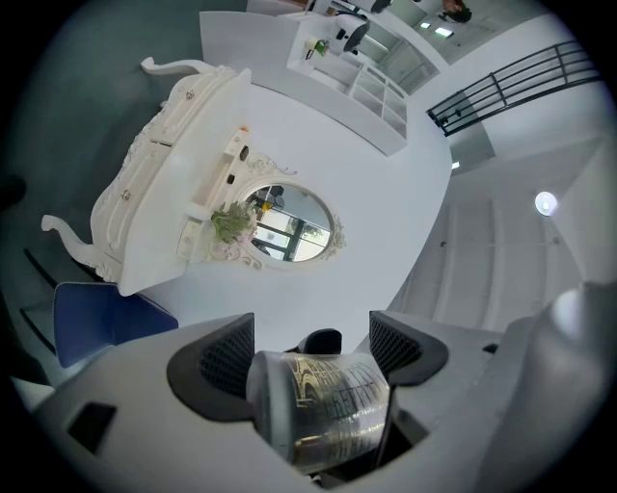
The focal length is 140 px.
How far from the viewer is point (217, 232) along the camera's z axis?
0.568m

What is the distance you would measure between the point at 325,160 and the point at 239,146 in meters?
0.571

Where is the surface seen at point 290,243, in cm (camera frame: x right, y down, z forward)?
(-10.8, -0.7, 83.3)

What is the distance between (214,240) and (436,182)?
8.108 feet

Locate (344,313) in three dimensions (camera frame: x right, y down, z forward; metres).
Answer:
(0.241, 0.474, 0.928)

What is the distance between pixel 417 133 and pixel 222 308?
2886mm

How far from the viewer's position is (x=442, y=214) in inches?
137.21

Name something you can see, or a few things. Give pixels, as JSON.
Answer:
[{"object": "oval mirror", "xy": [289, 225]}, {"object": "bottle", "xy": [323, 403]}]

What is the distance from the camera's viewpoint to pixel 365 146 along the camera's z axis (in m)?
1.079

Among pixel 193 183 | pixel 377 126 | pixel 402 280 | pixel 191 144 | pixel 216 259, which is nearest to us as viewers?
pixel 191 144

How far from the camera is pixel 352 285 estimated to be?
0.956 meters

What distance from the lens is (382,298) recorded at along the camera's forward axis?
41.98 inches

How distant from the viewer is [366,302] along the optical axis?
3.291 feet

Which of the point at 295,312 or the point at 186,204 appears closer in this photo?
the point at 186,204

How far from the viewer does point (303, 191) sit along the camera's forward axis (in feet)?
2.793

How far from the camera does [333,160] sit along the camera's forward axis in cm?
95.3

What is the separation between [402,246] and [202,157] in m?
1.497

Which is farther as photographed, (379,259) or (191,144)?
(379,259)
